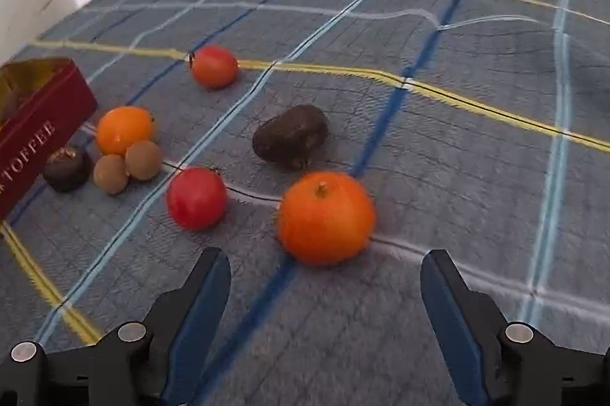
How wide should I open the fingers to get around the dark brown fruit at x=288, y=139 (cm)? The dark brown fruit at x=288, y=139 is approximately 2.9 centimetres in width.
